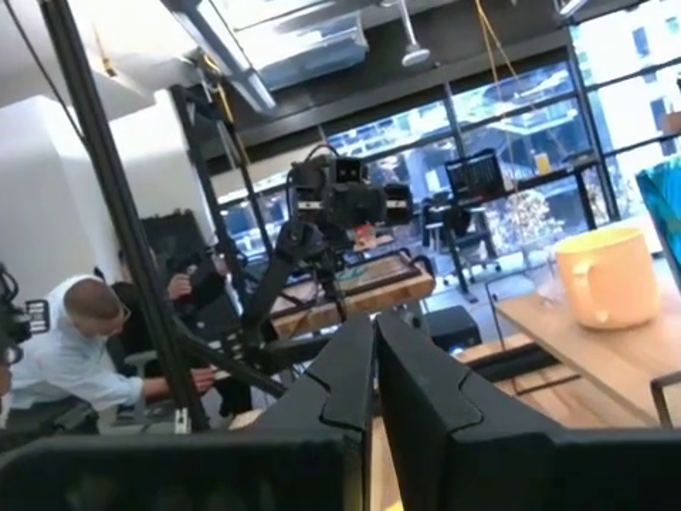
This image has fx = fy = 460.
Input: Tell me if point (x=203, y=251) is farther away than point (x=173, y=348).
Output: yes
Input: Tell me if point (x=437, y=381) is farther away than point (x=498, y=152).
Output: no
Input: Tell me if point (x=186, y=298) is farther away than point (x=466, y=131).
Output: no
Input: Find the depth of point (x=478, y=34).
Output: That's 4.24m.
